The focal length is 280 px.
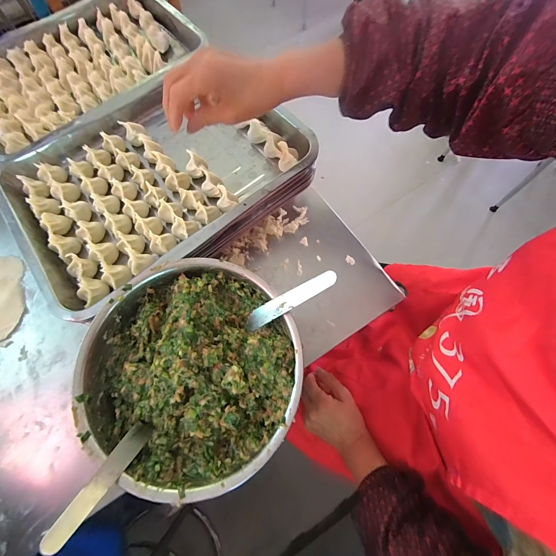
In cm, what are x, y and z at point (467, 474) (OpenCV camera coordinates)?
(14.2, 14.7, 22.0)

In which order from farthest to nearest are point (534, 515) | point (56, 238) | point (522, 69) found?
1. point (56, 238)
2. point (522, 69)
3. point (534, 515)

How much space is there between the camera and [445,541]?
299mm

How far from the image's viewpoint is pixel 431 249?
1.481 metres

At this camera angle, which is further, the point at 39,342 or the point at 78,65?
the point at 78,65

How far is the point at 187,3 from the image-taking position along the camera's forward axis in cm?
177.5

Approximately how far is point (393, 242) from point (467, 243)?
0.335 metres

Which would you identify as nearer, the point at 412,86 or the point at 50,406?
the point at 412,86

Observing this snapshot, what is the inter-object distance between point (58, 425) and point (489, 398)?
46.7 cm

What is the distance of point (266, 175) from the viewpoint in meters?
0.411

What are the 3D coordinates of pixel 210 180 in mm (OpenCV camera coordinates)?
(-93, -133, 383)

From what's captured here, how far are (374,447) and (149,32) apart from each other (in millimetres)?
774

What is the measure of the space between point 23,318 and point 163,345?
264mm

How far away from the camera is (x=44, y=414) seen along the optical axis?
14.20 inches

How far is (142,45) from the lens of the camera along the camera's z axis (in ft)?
1.605

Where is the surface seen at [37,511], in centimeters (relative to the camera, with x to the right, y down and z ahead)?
(-27.8, 26.9, 33.1)

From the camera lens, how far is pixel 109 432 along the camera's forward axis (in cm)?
29.6

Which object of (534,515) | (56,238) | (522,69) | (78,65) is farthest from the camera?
(78,65)

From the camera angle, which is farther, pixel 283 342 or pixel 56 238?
pixel 56 238

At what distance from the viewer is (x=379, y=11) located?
10.47 inches

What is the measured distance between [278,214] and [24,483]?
474mm

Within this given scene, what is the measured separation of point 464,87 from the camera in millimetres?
259

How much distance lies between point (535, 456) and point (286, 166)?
0.370 metres
